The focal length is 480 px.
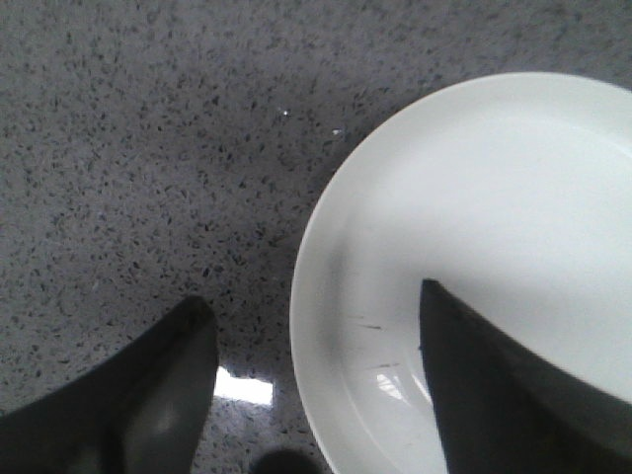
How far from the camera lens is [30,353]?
7.38 inches

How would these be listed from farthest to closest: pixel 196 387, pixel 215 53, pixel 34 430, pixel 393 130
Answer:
1. pixel 215 53
2. pixel 393 130
3. pixel 196 387
4. pixel 34 430

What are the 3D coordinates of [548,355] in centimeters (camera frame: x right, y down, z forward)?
(9.0, 5.4, 18.9)

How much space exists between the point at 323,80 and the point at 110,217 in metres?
0.103

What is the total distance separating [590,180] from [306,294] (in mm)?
124

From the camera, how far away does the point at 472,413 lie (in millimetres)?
90

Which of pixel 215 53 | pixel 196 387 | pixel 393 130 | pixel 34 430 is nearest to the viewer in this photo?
pixel 34 430

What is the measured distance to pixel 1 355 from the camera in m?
0.187

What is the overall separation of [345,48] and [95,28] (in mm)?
105

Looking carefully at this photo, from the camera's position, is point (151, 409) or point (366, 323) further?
point (366, 323)

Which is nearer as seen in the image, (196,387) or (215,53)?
(196,387)

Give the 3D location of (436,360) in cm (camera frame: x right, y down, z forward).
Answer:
(2.7, 3.3, 11.0)

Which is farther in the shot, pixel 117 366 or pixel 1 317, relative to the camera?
pixel 1 317

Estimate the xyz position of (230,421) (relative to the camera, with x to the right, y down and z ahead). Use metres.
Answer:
(-0.033, 0.079, 0.186)

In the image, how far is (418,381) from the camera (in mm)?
187

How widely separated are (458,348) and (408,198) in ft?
0.334

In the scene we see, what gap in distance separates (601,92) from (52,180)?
0.718 feet

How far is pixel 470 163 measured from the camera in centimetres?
19.7

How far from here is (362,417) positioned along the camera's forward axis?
18.2 centimetres

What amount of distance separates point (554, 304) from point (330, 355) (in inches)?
3.56

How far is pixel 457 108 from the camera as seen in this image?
18.9cm

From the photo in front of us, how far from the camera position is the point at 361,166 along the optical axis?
0.182 metres

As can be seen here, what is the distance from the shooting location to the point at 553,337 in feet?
0.623
